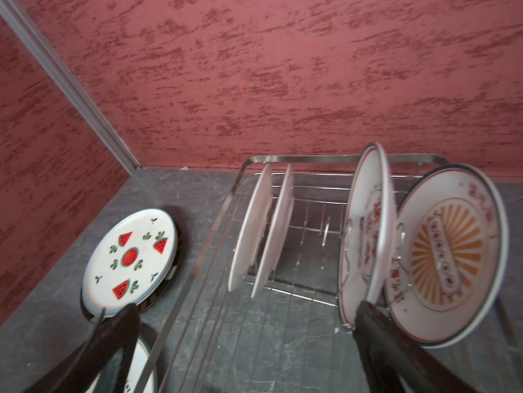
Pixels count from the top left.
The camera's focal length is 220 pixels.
Would the glossy round plate at pixel (451, 250) get closer to the centre if the camera's view shifted right? yes
For the glossy round plate at pixel (451, 250) to come early in a sideways sweep across the picture, which side should the sweep start on, left or right? right
